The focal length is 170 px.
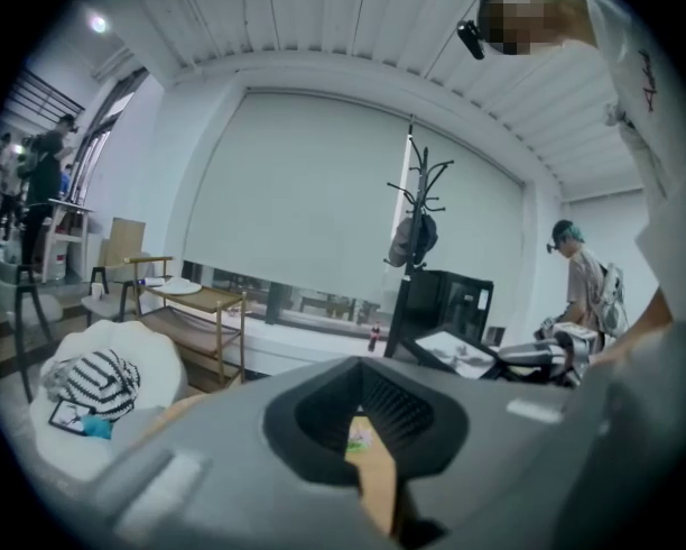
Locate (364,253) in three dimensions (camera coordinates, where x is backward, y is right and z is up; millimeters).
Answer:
(-1292, 170, 171)

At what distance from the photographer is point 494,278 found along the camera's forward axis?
1414 mm

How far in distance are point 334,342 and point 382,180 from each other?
1374 millimetres

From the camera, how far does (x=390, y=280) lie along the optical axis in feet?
4.336

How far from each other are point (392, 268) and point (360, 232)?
0.387m

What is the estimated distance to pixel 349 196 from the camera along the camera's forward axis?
4.124 ft

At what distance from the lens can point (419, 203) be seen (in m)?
0.787

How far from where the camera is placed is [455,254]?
1.352 metres

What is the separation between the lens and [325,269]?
4.182 ft

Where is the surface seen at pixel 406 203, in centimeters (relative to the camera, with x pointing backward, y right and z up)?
(-130.1, 53.0, 60.2)

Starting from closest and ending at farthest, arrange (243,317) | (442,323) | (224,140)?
(442,323) → (243,317) → (224,140)

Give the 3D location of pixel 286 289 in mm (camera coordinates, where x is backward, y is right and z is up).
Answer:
(-1372, -473, -117)

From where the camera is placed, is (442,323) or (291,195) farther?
(291,195)

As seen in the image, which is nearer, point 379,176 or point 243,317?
point 243,317

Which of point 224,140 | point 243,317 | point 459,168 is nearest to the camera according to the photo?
point 243,317

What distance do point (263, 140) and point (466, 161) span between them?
2003mm

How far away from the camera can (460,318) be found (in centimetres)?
75.8

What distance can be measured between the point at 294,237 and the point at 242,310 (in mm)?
635

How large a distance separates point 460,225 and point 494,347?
160.4 centimetres

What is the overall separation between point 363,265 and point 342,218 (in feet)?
1.318

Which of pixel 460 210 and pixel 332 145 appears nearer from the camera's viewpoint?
pixel 332 145

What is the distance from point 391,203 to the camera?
4.226ft

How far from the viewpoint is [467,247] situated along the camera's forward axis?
1361mm
